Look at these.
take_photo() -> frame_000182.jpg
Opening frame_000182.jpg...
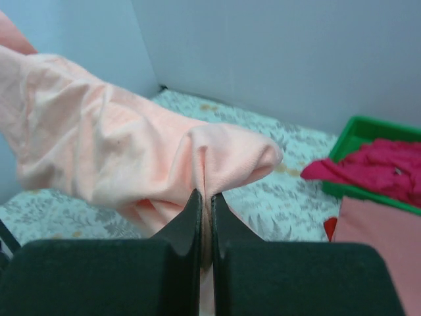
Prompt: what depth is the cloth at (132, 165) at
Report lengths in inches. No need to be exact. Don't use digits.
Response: seven inches

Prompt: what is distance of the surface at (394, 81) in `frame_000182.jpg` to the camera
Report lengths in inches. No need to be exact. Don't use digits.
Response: twenty-three inches

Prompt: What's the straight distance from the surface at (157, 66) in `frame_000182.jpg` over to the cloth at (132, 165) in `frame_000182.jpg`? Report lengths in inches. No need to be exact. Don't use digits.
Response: thirty-eight inches

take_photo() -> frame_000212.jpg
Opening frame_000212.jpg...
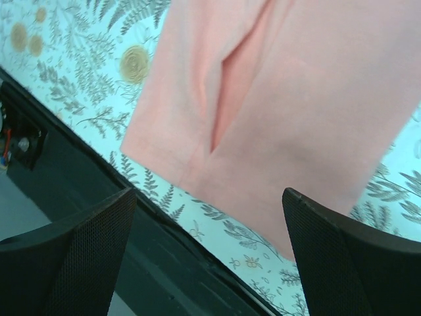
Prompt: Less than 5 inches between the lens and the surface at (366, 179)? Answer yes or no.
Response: no

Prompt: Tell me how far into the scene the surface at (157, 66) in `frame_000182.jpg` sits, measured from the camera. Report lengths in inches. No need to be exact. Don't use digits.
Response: forty-one inches

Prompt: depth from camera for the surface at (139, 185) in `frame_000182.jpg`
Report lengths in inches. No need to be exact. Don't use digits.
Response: six inches

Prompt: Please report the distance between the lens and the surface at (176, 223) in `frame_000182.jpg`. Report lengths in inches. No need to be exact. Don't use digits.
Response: four inches

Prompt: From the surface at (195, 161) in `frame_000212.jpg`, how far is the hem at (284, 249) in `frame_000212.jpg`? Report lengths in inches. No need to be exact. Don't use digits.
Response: five inches

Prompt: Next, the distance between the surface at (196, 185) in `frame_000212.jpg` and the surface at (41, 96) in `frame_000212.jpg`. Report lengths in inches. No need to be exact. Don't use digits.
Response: ten inches

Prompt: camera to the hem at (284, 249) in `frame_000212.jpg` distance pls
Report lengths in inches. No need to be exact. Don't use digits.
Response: nine inches

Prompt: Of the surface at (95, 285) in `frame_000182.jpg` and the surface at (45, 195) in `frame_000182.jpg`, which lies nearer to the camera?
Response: the surface at (95, 285) in `frame_000182.jpg`

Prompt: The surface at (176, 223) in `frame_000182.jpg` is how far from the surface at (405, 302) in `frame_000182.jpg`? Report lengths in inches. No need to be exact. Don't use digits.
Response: sixteen inches

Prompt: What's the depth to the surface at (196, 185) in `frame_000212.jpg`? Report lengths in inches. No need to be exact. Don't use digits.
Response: ten inches

